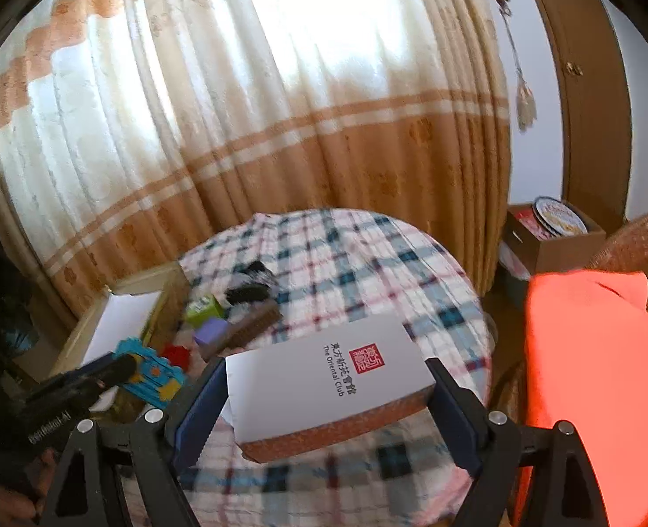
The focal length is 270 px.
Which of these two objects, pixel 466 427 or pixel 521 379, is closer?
pixel 466 427

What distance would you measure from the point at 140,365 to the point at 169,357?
0.10 m

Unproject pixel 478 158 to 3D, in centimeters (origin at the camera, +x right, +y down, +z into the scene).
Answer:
(44.0, -31.0, 64.3)

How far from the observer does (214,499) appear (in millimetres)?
128

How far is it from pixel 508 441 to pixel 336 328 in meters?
0.08

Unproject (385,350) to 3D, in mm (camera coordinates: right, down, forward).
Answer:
(24, 33, 99)

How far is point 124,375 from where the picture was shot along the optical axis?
0.472ft

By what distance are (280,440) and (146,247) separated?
91.2 centimetres

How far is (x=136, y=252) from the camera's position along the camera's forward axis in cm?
74.3

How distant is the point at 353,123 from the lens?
2.147 ft

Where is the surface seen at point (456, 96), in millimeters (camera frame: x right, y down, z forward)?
(344, -449, 551)

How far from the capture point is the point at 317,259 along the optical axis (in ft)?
1.24

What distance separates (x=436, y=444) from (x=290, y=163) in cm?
62.7

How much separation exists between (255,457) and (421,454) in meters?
0.11

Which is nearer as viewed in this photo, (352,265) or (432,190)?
(352,265)

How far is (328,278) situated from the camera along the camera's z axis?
1.088 feet

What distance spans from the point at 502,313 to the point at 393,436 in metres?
0.91

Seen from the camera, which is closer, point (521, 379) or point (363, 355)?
point (363, 355)

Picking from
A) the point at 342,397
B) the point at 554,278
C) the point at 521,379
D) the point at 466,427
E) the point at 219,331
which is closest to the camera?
the point at 466,427

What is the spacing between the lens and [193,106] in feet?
1.79

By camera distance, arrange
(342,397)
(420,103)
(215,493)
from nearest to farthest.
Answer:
(342,397) < (215,493) < (420,103)

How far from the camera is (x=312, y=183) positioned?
2.125ft

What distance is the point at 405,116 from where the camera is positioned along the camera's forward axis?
0.67m
